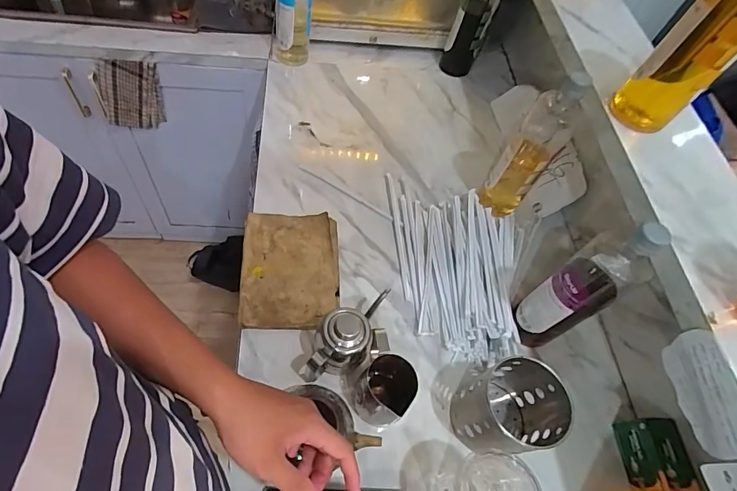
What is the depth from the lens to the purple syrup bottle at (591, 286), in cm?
54.1
